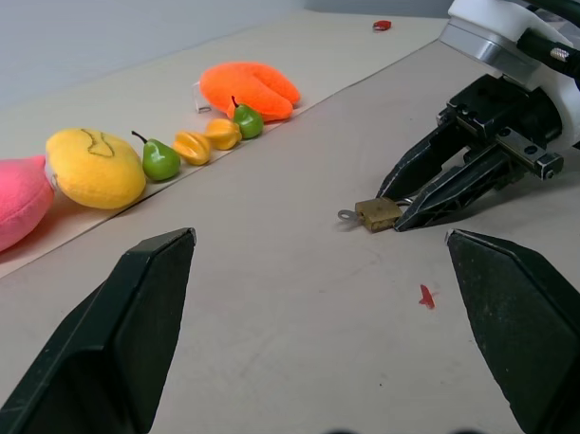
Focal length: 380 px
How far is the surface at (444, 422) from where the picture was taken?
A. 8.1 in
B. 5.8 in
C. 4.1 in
B
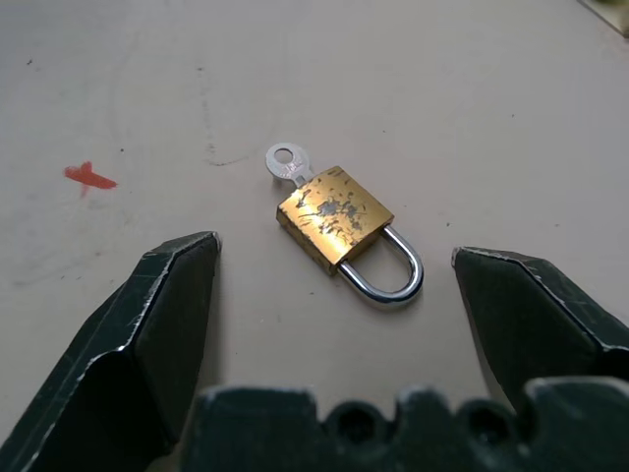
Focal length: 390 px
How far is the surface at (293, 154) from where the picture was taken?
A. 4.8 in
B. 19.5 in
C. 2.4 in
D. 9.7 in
A
